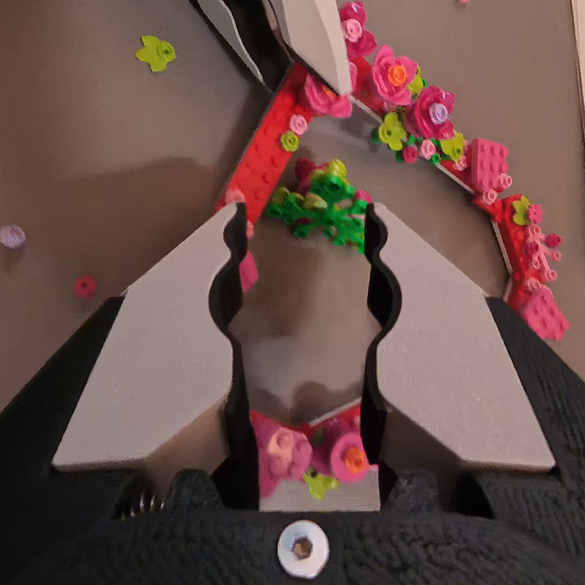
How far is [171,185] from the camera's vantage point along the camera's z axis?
0.572ft

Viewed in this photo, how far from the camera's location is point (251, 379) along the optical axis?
7.06 inches

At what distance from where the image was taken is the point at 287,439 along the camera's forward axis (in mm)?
161

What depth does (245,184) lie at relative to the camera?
0.163m

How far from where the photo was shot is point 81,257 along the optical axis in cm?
16.2

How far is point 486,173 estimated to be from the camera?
201 millimetres

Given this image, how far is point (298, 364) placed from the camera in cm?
18.6
